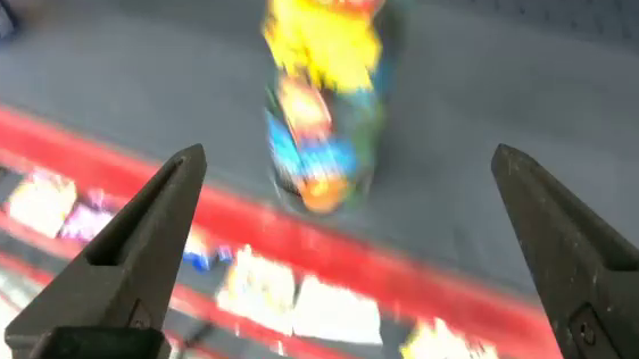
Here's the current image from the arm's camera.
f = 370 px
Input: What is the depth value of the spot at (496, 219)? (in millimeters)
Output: 243 mm
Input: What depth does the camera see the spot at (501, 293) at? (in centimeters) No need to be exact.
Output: 21 cm
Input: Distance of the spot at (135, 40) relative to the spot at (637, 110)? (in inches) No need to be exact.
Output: 17 in
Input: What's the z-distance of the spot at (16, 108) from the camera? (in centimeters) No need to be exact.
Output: 26 cm
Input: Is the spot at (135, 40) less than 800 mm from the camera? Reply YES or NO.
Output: YES
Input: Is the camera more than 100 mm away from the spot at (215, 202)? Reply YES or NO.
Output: YES
